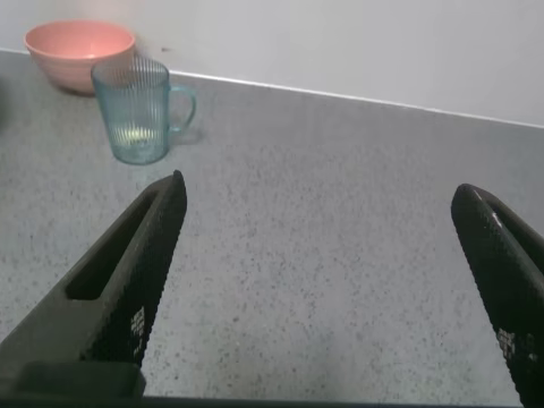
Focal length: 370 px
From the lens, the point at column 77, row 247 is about 37 centimeters away.
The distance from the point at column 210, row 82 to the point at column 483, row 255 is 64 centimeters.
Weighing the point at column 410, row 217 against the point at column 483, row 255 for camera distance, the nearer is the point at column 483, row 255.
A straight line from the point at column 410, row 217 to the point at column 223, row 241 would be 25 centimeters long.
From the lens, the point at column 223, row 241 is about 40 centimeters away.
